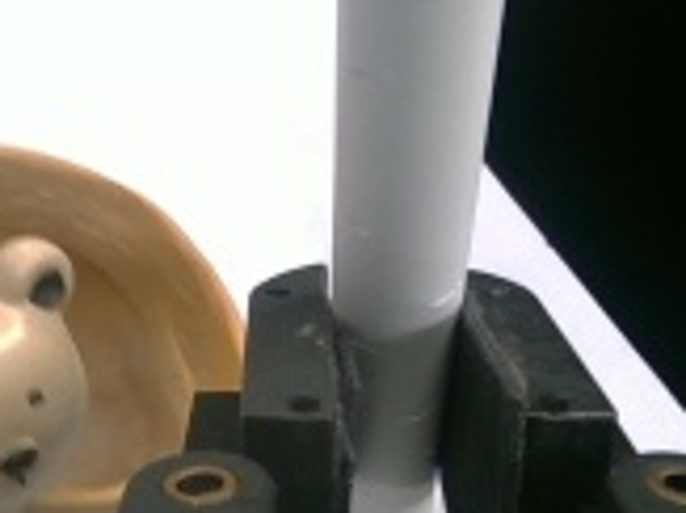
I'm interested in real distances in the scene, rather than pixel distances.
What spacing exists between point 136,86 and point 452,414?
0.870 ft

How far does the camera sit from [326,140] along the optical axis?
1.320ft

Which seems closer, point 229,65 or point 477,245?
point 229,65

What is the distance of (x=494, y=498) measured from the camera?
0.263 ft

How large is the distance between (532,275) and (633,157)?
660 millimetres

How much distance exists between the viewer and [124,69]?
0.337m

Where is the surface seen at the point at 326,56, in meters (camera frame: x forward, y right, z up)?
(0.456, -0.009, 0.097)

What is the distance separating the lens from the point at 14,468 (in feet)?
0.309

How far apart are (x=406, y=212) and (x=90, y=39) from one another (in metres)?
0.276

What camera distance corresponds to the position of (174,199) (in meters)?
0.307

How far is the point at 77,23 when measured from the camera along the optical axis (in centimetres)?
33.4

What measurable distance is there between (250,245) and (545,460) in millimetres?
250

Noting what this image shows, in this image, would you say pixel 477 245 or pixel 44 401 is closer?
pixel 44 401

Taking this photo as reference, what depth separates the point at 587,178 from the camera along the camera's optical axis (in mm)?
1092

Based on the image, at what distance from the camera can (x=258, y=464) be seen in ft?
0.253

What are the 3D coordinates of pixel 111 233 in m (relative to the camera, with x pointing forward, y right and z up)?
(0.168, -0.043, 0.004)

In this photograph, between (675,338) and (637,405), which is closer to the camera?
(637,405)
